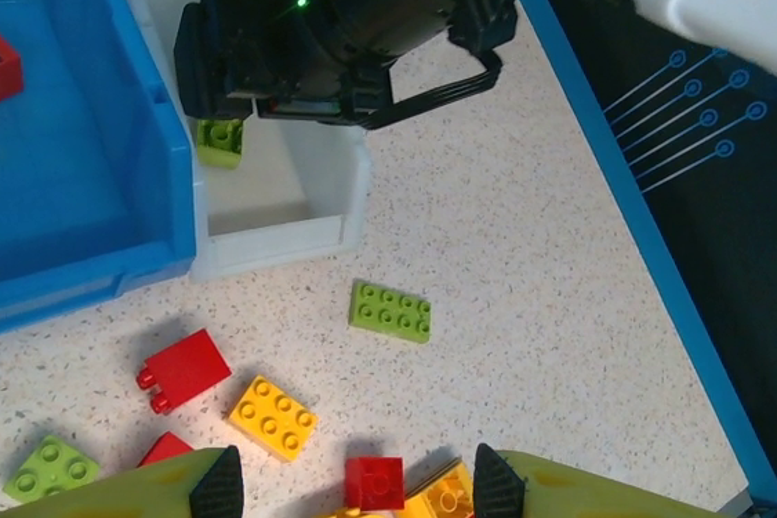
the yellow lego brick located at [271, 417] L/R of the fingertips:
left
the green brick located at [384, 311] left or right of hand:
right
remaining fingertip advance to the green brick located at [384, 311] (cm):
27.2
gripper advance needed to reach the yellow lego brick located at [271, 417] (cm):
18.2
